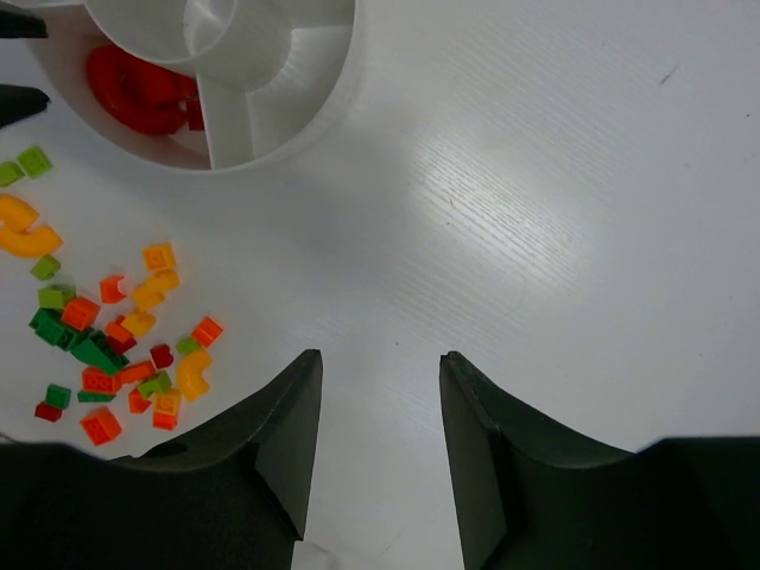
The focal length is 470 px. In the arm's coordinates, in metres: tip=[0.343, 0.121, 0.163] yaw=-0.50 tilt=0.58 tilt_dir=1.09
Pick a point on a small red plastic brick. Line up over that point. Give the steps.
Small red plastic brick: pixel (43, 410)
Going straight down, the gripper lands at: (386, 251)
Offset right in the image ≈ -0.263 m
Offset up in the image ≈ -0.122 m
Image right, in the arm's axes = (cos(yaw), sin(yaw)) = (cos(-0.50), sin(-0.50)) = (0.878, -0.479)
Image up, in the arm's axes = (-sin(yaw), cos(yaw)) = (0.479, 0.878)
Move = offset right × image right + offset up × image up = -0.263 × (0.878, -0.479) + (-0.122) × (0.479, 0.878) = (-0.289, 0.019) m
New position = tip + move = (0.343, 0.121) + (-0.289, 0.019) = (0.054, 0.140) m
Distance to move = √((-0.289)² + 0.019²) = 0.290 m
Lined up before moving (within 0.02 m)? 0.290 ≥ 0.02, so no
